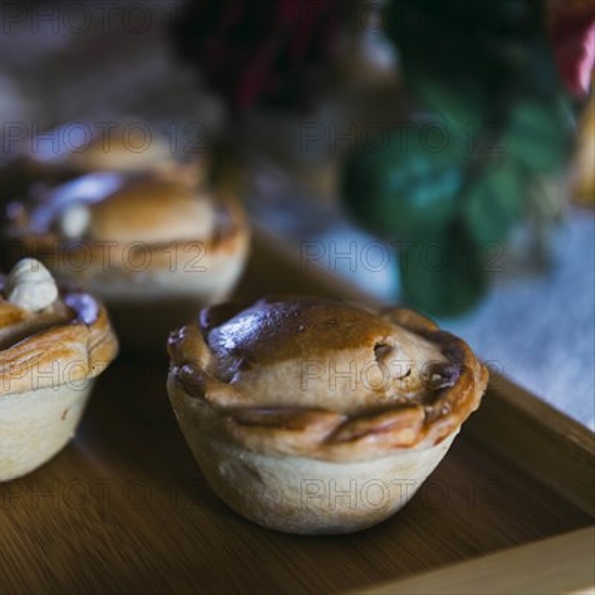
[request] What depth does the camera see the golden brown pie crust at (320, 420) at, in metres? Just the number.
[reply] 0.308
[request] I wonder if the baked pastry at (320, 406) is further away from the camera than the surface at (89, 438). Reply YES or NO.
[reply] NO
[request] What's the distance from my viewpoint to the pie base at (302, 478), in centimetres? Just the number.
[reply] 31.7
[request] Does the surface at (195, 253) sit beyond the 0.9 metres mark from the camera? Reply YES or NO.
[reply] NO
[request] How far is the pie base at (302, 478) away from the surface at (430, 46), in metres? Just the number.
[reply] 0.172
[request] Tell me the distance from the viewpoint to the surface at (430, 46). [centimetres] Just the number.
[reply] 42.9
